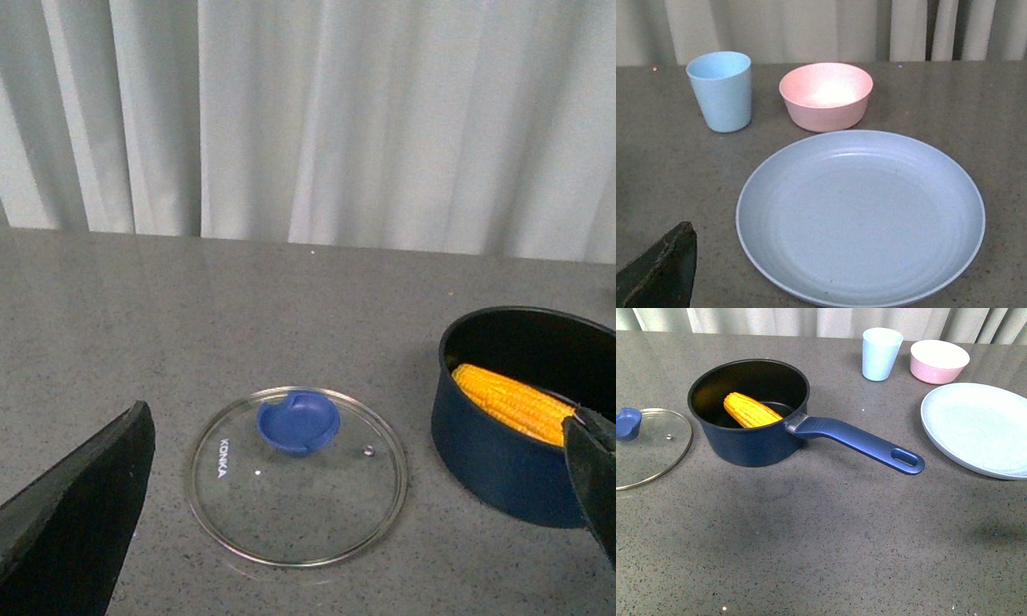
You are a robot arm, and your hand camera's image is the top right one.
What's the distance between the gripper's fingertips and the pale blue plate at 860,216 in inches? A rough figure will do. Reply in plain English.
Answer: The gap between the jaw tips and the pale blue plate at 860,216 is about 13 inches.
